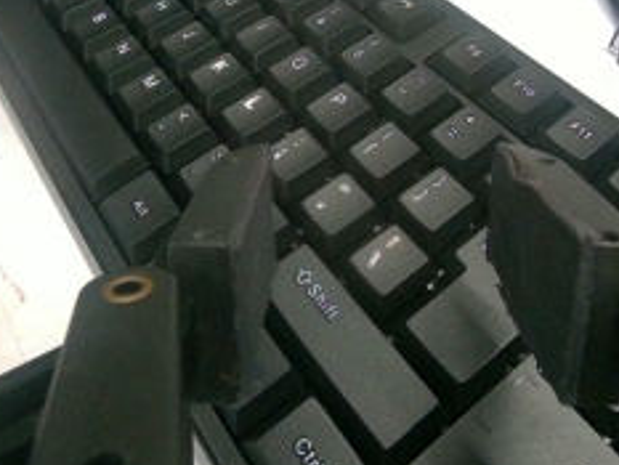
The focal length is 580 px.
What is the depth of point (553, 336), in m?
0.077
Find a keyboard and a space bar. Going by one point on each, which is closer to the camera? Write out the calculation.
Keyboard: pixel (197, 27), depth ≈ 18.0 cm
Space bar: pixel (102, 155), depth ≈ 15.7 cm
Compare the depths: 15.7 < 18.0
Closer to the camera: space bar
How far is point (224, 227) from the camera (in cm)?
7.5
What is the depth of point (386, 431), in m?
0.111
